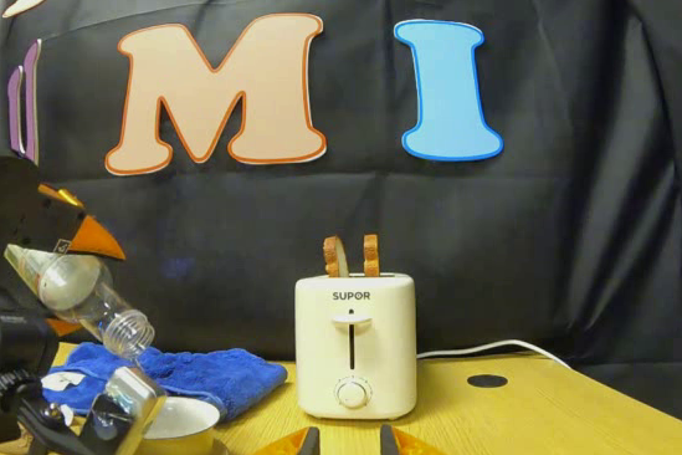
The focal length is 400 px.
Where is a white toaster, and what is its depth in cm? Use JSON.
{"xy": [352, 308], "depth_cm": 38.1}
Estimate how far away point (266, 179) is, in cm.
59.6
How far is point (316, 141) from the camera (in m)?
0.597
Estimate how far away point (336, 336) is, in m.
0.384
